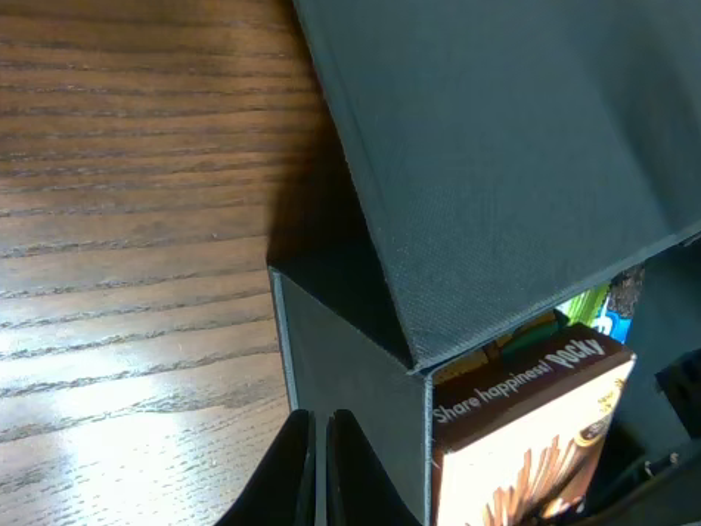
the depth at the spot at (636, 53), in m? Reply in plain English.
The estimated depth of the spot at (636, 53) from the camera is 0.157 meters.
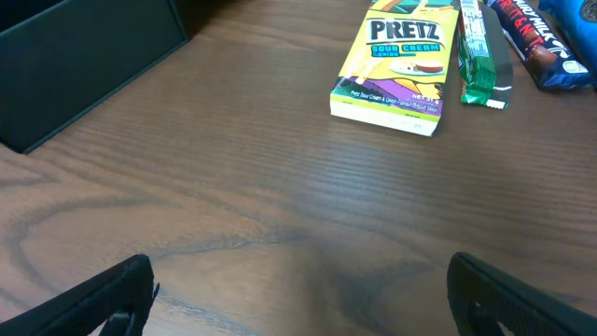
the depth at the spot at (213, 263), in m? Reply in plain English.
The estimated depth of the spot at (213, 263) from the camera is 0.189 meters.
